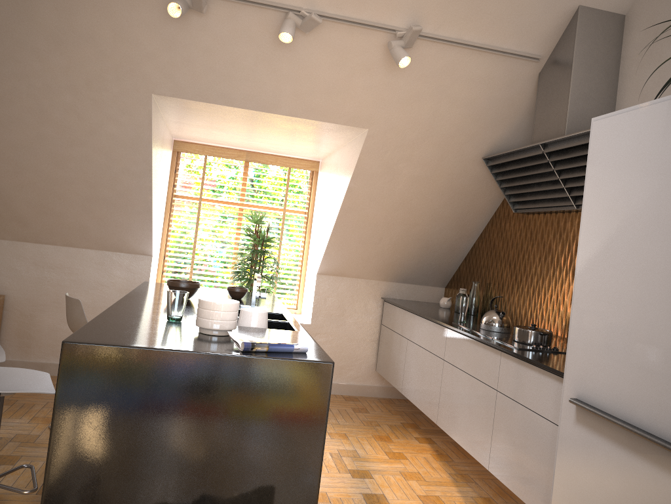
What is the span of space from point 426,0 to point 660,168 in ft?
6.08

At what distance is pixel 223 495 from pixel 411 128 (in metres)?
2.69

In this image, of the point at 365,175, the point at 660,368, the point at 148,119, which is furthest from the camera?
the point at 365,175

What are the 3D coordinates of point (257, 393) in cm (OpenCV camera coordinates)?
(-30, 63, 220)

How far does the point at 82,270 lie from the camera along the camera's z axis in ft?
16.1

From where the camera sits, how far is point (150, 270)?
5030 mm

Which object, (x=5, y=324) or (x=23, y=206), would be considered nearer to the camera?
(x=23, y=206)

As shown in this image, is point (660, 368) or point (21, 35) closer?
point (660, 368)

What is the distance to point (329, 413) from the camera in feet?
15.5

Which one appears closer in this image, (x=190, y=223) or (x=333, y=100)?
(x=333, y=100)

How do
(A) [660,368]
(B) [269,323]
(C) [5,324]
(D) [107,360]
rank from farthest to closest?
(C) [5,324]
(B) [269,323]
(D) [107,360]
(A) [660,368]

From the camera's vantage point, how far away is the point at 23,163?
4163mm

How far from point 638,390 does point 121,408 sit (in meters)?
1.79

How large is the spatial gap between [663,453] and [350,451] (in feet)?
8.05

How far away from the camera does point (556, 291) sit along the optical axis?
3.77 meters

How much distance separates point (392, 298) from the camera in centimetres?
540

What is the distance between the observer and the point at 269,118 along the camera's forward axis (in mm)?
4072

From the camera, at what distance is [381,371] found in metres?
5.22

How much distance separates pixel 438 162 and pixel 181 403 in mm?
2774

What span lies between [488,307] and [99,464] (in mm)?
3313

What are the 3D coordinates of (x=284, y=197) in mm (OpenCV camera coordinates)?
(-520, -308, 5942)

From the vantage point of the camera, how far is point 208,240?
228 inches

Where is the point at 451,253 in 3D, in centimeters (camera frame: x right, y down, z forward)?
(103, 23, 516)
